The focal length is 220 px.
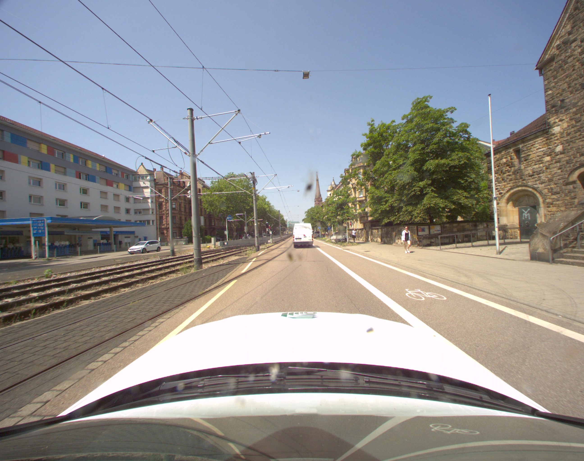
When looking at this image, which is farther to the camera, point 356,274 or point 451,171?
point 451,171

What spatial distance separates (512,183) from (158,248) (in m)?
38.6

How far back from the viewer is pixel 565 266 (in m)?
7.27

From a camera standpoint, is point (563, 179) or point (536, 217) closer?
point (563, 179)

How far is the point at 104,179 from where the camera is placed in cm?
4689

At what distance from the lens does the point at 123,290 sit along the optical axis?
7.17m

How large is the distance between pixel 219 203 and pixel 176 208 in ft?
35.4

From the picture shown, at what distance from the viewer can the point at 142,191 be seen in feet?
179

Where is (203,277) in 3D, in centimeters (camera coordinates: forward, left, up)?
(800, 338, -176)

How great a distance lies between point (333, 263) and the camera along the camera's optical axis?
1061 cm

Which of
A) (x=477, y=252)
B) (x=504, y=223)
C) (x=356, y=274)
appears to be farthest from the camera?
(x=504, y=223)

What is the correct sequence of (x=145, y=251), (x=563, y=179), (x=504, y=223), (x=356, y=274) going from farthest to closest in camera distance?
1. (x=145, y=251)
2. (x=504, y=223)
3. (x=563, y=179)
4. (x=356, y=274)

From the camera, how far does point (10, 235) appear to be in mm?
30994

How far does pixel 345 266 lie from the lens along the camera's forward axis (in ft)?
31.5

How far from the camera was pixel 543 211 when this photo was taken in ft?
44.6

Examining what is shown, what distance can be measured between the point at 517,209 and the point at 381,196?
9333 mm

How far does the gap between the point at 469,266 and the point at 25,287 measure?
17.1 metres

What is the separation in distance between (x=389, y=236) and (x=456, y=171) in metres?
7.40

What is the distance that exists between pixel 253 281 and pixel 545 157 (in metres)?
18.7

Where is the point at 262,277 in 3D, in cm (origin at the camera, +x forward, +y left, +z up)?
(756, 116, -165)

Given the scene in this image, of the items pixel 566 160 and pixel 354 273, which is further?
pixel 566 160

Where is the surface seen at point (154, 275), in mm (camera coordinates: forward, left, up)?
(9111, 5890, -1919)

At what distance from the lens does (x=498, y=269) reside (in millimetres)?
7495
